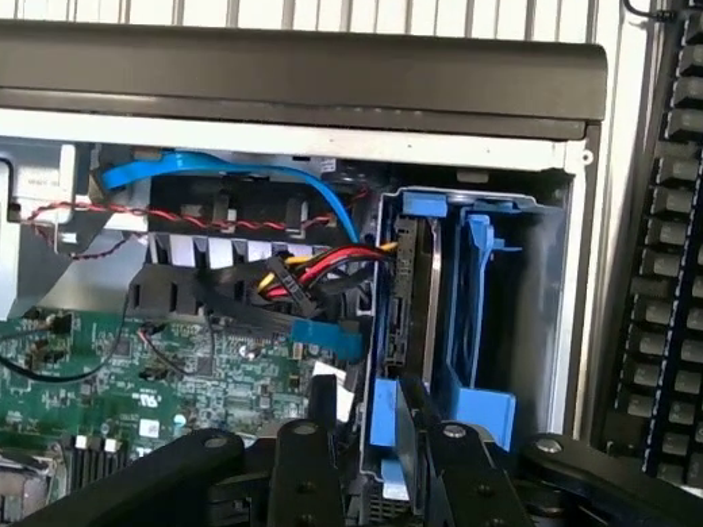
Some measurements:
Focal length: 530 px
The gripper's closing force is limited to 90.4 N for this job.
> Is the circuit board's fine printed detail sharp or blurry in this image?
Blurry
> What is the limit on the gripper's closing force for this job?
The gripper's closing force is limited to 90.4 N.
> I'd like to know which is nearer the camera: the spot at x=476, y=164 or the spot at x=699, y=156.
The spot at x=476, y=164 is in front.
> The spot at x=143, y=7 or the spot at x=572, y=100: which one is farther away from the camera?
The spot at x=143, y=7 is the farther one.
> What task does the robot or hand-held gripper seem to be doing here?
It seems to be working on parts in the blue drive bay of an open computer.
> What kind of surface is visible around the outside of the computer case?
A pale, ribbed surface
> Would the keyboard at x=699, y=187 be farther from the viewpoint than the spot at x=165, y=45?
Yes.
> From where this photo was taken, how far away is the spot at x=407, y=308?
21.4 cm, roughly.
